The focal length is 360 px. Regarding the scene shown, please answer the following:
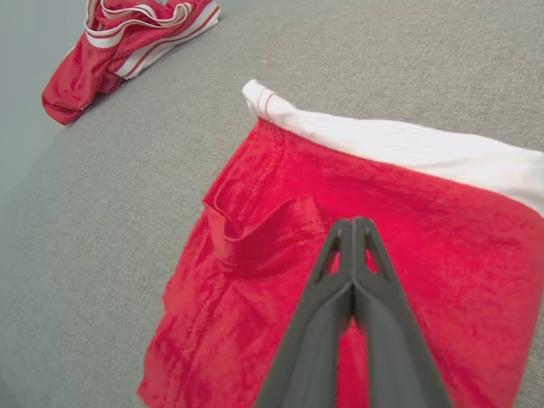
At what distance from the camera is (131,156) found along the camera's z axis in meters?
0.373

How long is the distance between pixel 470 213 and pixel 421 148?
3.1 cm

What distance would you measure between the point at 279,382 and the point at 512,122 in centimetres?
19.3

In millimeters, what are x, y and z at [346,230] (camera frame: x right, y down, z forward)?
(20, 7, 95)

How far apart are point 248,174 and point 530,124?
154mm

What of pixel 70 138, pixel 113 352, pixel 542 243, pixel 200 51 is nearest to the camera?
pixel 542 243

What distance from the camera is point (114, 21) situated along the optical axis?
45.6 centimetres

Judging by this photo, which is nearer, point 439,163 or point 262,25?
point 439,163

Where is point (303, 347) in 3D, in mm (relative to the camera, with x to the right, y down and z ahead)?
(6, 26, 65)

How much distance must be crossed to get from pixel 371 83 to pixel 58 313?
0.312 m

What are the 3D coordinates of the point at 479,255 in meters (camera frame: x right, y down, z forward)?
(0.077, 0.020, 0.122)

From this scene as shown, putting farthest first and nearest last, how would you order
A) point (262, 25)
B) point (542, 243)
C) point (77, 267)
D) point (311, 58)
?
point (262, 25), point (77, 267), point (311, 58), point (542, 243)

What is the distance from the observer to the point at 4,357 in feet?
1.176

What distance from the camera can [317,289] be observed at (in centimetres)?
7.8

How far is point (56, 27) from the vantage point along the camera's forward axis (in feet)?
2.715

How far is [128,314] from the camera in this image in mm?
271

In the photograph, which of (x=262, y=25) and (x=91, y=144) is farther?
(x=91, y=144)

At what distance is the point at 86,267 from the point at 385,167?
0.923 ft

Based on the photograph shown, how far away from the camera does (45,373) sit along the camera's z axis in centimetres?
30.9

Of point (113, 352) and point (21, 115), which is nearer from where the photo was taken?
point (113, 352)

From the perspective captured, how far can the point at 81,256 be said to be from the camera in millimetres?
337

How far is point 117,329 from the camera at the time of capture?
0.896 feet

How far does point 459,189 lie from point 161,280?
0.213 m
